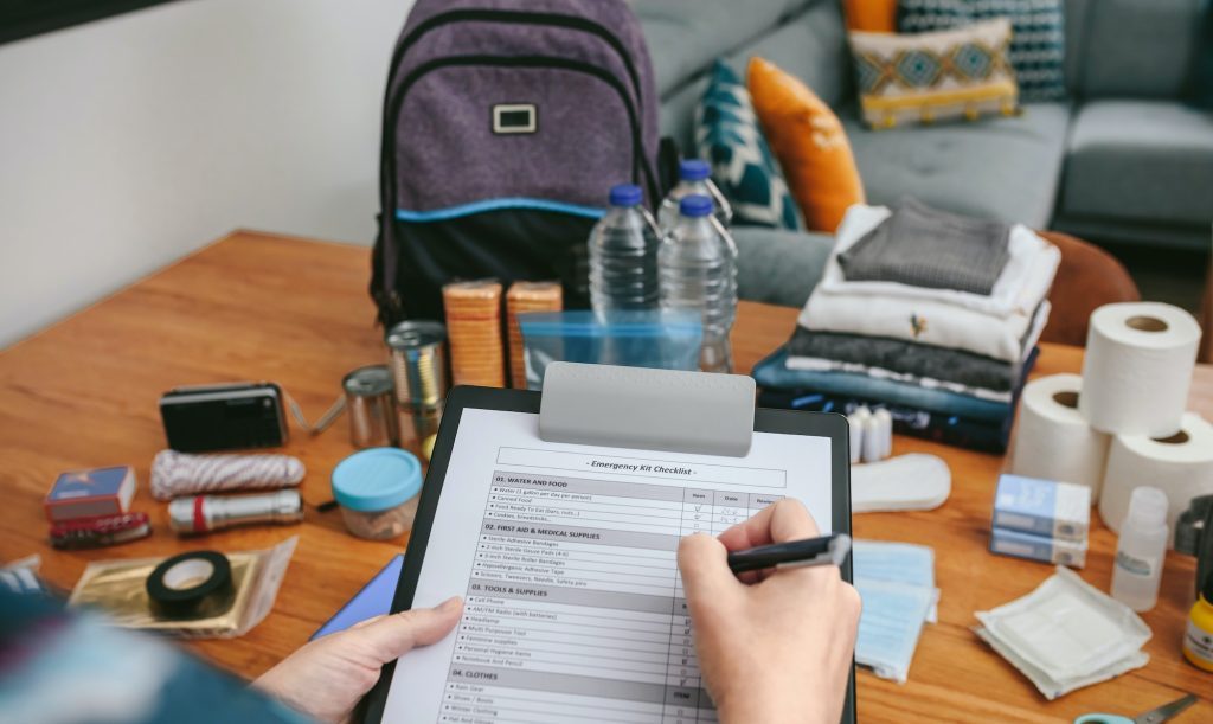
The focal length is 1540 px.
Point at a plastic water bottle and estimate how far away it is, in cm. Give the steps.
Position in the image: (701, 276)
Endpoints: (687, 197), (718, 371)
Apparent size = √((718 - 687)² + (371 - 197)²) = 177 px
Actual size ≈ 19.7 cm
Depth = focal length · actual size / apparent size = 1540 · 19.7 / 177 = 171.4 cm
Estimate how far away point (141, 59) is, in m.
1.988
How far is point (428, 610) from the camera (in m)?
1.183
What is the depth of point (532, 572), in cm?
119.6
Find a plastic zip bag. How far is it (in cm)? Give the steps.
Position in the image: (610, 339)
Endpoints: (522, 341), (703, 337)
Apparent size = √((703 - 522)² + (341 - 337)²) = 181 px
Actual size ≈ 18.2 cm
Depth = focal length · actual size / apparent size = 1540 · 18.2 / 181 = 154.9 cm
